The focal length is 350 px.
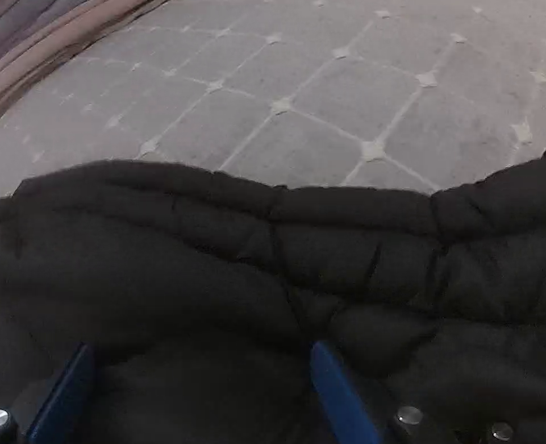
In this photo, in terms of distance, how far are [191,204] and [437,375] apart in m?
0.121

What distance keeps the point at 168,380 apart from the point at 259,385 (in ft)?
0.102

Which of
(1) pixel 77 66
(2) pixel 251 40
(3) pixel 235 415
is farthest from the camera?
(1) pixel 77 66

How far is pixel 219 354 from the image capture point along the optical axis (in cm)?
11.6

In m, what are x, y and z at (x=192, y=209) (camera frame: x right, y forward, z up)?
(-0.035, 0.151, 0.006)

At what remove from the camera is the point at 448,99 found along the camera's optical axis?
195 mm

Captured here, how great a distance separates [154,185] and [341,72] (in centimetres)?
15.8

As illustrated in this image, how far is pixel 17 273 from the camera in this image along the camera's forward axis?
0.128 metres

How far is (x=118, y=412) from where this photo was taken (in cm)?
9.4

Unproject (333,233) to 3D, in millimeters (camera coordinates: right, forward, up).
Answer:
(24, 137, -4)

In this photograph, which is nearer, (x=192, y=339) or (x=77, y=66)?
(x=192, y=339)

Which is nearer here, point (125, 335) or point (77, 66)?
point (125, 335)

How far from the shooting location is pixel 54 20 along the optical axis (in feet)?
1.439

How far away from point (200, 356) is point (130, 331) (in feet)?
0.093

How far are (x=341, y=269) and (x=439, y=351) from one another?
0.157ft

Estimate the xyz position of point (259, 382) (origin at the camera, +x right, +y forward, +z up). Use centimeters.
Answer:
(-0.3, 10.9, -5.3)

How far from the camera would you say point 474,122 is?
17.9 centimetres

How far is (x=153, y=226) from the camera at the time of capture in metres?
0.152

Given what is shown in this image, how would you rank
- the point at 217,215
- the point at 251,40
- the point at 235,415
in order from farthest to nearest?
the point at 251,40
the point at 217,215
the point at 235,415

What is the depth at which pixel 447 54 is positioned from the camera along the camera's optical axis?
22.1cm

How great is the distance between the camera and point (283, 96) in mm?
234

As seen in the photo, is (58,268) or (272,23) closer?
(58,268)

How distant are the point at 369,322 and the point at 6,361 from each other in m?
0.141
